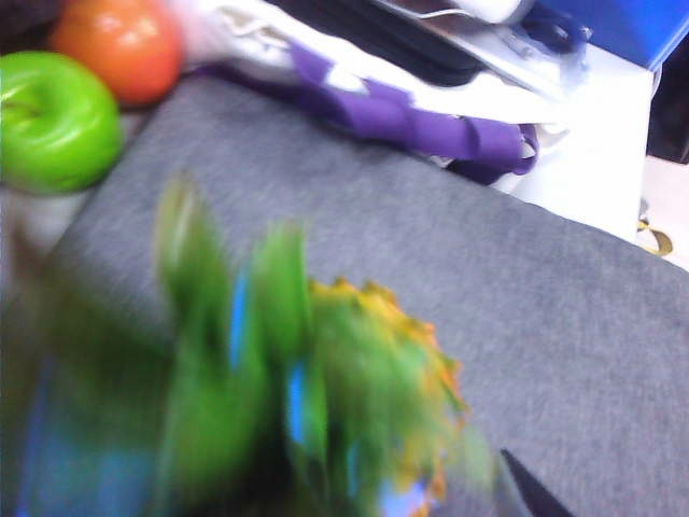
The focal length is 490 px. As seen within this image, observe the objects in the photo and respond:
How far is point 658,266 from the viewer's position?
0.360 meters

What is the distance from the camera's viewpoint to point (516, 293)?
12.69 inches

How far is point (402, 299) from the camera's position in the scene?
0.301m

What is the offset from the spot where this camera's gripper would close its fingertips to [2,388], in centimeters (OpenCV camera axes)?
(-15.0, 2.0, 12.7)

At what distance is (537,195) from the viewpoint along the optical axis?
40.8 centimetres

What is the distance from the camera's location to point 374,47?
15.14 inches

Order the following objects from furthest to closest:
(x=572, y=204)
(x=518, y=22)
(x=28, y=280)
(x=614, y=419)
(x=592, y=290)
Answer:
(x=518, y=22)
(x=572, y=204)
(x=592, y=290)
(x=614, y=419)
(x=28, y=280)

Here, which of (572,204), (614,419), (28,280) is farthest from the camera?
(572,204)

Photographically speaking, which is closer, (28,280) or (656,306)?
(28,280)

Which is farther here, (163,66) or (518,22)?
(518,22)

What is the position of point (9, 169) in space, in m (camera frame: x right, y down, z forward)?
(-0.191, -0.050, 0.272)

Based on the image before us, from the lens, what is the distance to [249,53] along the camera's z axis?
1.067 feet

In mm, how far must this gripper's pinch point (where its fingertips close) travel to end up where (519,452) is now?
207

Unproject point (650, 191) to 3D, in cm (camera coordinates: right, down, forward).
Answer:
(104.8, -24.2, 173.3)

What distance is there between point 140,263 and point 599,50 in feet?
1.806

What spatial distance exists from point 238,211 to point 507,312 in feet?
0.596

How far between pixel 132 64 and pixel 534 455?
1.095ft

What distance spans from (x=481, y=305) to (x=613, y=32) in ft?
1.433

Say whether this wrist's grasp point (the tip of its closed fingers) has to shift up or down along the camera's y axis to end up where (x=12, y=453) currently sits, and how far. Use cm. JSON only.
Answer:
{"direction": "down", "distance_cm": 4.6}

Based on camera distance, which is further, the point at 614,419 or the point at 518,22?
the point at 518,22

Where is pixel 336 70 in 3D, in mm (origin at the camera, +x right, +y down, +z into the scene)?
(-12, -128, 331)

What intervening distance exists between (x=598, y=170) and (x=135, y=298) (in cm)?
39.4

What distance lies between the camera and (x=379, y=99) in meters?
0.313

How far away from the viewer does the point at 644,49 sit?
0.561m

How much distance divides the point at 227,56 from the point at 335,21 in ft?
0.322

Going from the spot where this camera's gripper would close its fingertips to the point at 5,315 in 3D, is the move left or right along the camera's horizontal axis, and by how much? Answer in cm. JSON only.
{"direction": "left", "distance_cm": 16.0}

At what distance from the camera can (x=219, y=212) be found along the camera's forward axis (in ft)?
0.978
